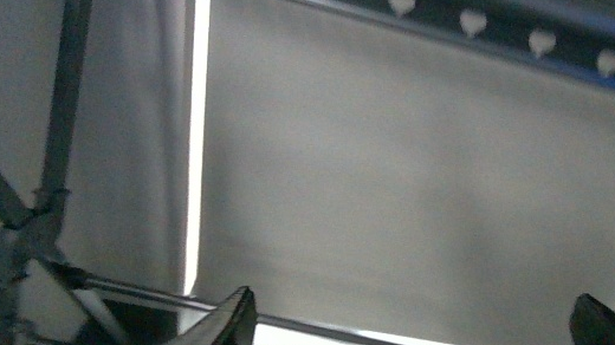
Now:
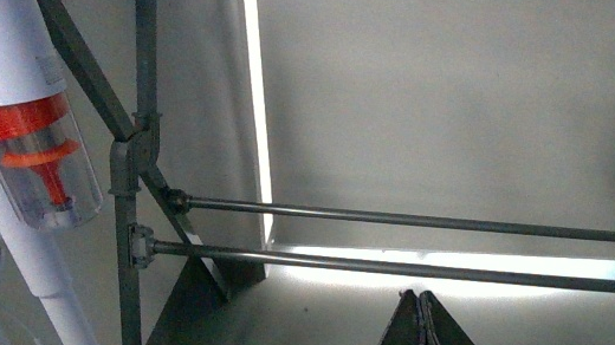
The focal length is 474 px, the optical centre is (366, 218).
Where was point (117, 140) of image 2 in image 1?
[7, 226]
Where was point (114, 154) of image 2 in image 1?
[0, 240]
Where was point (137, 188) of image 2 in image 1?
[25, 276]
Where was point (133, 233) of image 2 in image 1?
[11, 326]
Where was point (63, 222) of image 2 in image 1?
out of view
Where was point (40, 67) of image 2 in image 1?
out of view
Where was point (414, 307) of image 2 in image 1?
on the gripper
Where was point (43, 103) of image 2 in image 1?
out of view
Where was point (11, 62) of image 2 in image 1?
out of view
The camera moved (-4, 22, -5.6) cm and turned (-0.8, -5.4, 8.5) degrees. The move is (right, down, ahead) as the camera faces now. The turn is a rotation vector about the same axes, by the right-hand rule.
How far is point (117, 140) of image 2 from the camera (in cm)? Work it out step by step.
Same point in image 1: (7, 226)
Lens distortion: small
Without the rotation = (7, 226) rotated by (0.8, 5.4, -8.5) degrees = (77, 266)
Shift in y = 266 - 140 = 126 px
Pixels from centre = 266 - 218 = 48 px
Depth = (focal length · move down - pixels from centre · move ahead) / shift = (474 · 22 - 48 · (-5.6)) / 126 = (10428 - (-268.8)) / 126 = 10696.8 / 126 = 84.9 cm
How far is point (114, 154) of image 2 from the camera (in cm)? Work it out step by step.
Same point in image 1: (0, 240)
Lens distortion: small
Without the rotation = (0, 240) rotated by (0.8, 5.4, -8.5) degrees = (73, 279)
Shift in y = 279 - 154 = 125 px
Pixels from centre = 279 - 218 = 61 px
Depth = (focal length · move down - pixels from centre · move ahead) / shift = (474 · 22 - 61 · (-5.6)) / 125 = (10428 - (-341.6)) / 125 = 10769.6 / 125 = 86.2 cm
